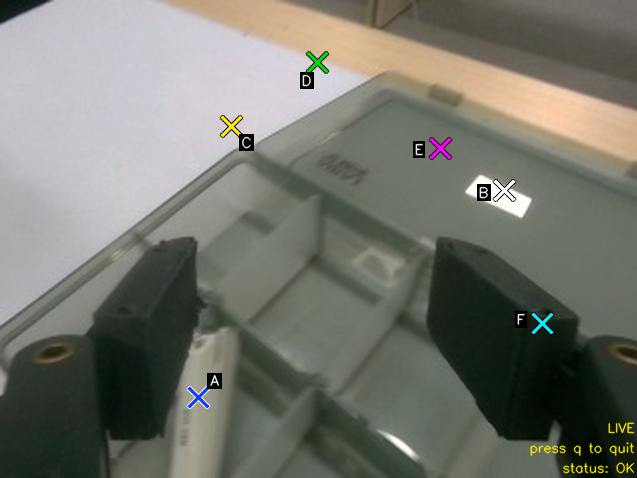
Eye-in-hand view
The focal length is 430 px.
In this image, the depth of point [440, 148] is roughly 260 millimetres.
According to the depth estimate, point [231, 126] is 277 millimetres from the camera.
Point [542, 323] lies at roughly 72 millimetres from the camera.
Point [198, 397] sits 140 millimetres from the camera.
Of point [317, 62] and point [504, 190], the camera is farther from point [317, 62].
